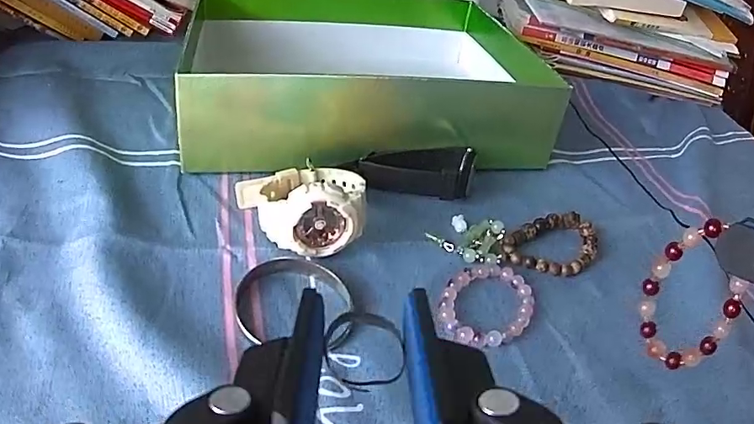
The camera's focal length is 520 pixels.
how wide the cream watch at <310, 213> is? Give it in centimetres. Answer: 5.8cm
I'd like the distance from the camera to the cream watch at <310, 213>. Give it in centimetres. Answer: 26.9cm
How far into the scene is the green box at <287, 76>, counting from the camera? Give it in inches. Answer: 11.9in
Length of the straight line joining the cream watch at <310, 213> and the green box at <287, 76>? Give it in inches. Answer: 3.4in
